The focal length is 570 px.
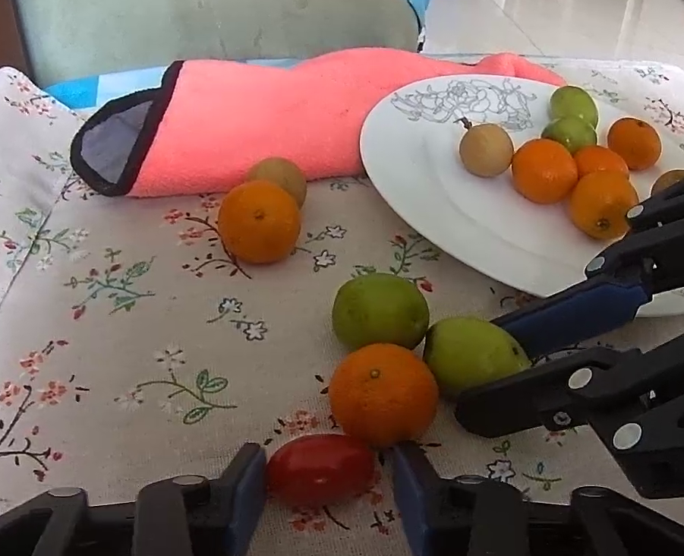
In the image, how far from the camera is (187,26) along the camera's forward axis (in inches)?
15.46

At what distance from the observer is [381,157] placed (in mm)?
261

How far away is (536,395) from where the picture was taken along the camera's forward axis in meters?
0.150

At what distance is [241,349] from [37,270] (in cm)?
11.2

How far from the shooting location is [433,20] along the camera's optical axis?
141.3 cm

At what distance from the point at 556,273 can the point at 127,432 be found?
0.172m

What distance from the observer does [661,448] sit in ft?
0.320

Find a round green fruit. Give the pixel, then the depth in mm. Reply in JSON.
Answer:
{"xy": [379, 310], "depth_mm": 184}

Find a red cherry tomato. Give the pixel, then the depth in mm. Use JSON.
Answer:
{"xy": [320, 469], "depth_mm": 151}

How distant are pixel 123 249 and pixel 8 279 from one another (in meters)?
0.057

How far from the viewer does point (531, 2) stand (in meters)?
1.638

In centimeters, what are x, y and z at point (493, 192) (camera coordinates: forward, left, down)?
(26.3, -7.3, -4.1)

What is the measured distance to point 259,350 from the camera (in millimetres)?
200

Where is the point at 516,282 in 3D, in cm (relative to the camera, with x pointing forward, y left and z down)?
(20.3, -6.4, 0.1)

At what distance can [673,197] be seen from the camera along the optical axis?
167mm

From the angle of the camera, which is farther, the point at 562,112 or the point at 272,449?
the point at 562,112

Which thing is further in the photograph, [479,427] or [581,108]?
[581,108]

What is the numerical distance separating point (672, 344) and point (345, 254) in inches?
5.81

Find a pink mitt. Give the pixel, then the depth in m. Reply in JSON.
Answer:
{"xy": [258, 116], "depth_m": 0.273}

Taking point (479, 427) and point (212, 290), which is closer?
point (479, 427)
